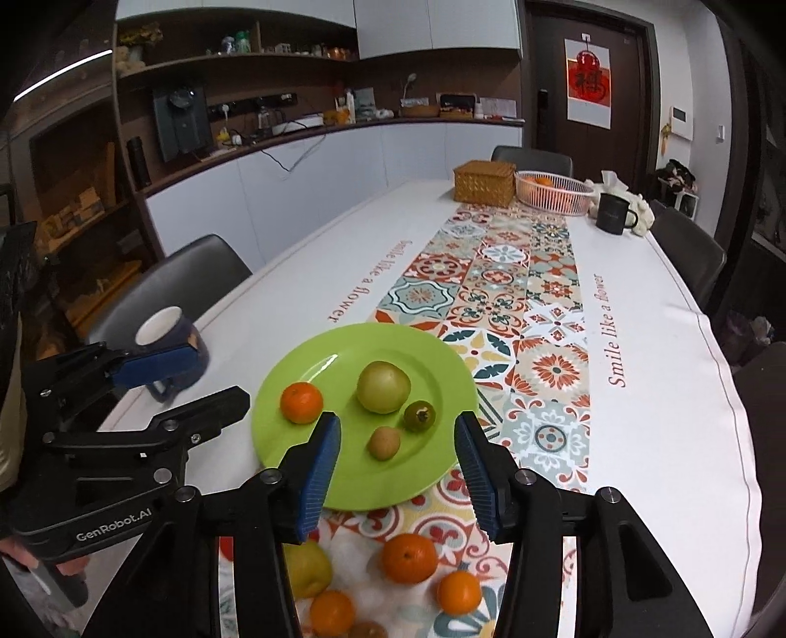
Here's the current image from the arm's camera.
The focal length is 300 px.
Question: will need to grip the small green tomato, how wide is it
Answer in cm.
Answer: ~2.7 cm

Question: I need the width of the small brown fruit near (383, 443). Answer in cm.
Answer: ~2.6 cm

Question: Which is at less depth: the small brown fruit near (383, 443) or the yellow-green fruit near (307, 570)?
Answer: the yellow-green fruit

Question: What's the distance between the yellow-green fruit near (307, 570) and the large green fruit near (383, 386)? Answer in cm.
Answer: ~16.3 cm

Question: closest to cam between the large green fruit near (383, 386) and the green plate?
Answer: the large green fruit

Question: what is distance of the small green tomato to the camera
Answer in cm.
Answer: ~25.2 cm

